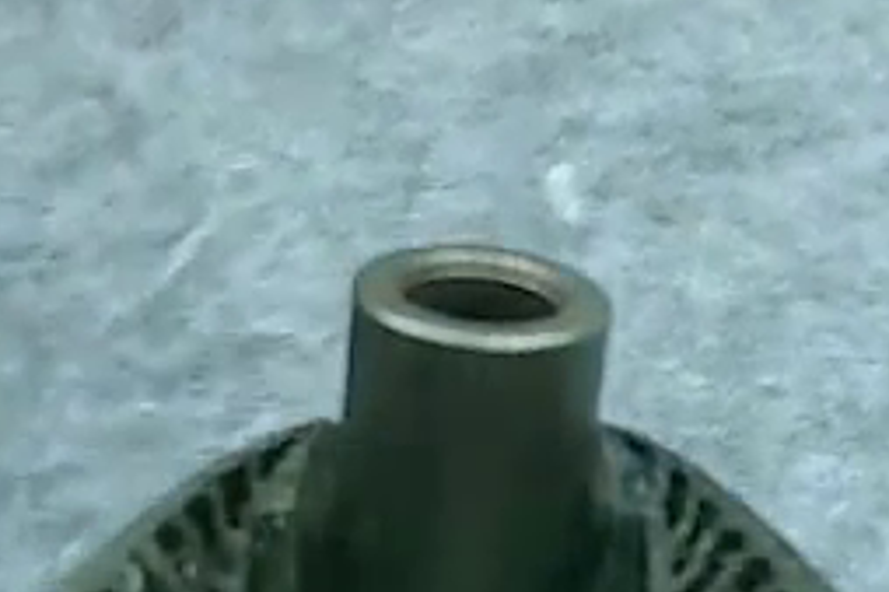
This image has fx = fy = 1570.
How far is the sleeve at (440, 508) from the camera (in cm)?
11.0
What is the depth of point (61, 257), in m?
0.223
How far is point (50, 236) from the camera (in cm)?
22.4
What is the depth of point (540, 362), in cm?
10.3
